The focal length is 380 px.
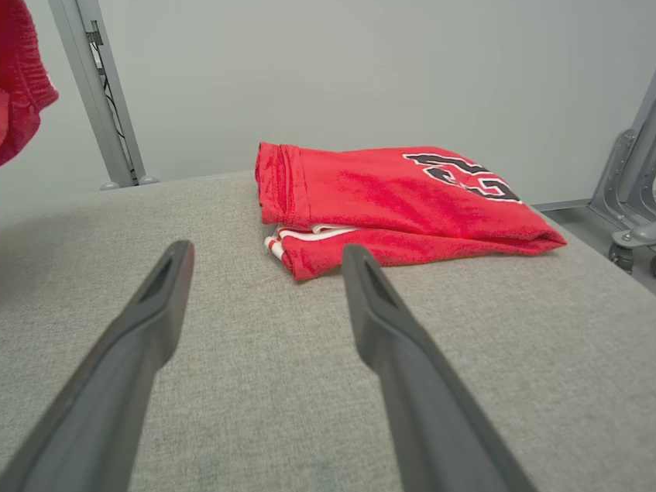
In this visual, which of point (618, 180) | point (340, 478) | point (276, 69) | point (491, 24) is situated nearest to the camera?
point (340, 478)

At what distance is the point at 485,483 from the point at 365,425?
0.129 metres

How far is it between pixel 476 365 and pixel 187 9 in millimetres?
593

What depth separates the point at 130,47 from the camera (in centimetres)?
52.9

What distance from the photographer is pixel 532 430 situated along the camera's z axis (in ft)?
0.602

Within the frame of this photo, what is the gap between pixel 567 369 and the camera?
211mm

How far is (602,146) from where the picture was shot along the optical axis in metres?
0.874

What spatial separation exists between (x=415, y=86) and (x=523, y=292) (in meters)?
0.535

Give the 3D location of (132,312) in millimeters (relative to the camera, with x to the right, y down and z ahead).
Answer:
(-42, 14, 76)

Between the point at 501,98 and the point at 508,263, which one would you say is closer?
the point at 508,263

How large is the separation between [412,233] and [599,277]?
125mm

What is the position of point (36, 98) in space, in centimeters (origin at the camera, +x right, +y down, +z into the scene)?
(-17.8, -9.1, 20.3)

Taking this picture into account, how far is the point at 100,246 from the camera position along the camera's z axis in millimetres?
276

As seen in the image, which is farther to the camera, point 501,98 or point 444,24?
point 501,98

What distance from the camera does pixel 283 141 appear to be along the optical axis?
0.682 meters

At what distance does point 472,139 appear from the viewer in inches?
30.77

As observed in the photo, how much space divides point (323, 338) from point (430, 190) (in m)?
0.152

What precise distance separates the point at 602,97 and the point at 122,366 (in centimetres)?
99.1

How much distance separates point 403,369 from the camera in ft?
0.251

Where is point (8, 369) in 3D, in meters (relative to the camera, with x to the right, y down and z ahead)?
(-0.174, 0.069, 0.183)

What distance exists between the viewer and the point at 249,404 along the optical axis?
182 millimetres

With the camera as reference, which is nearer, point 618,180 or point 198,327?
point 198,327

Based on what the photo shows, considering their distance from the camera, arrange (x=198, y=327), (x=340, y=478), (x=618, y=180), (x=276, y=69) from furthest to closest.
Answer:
1. (x=618, y=180)
2. (x=276, y=69)
3. (x=198, y=327)
4. (x=340, y=478)
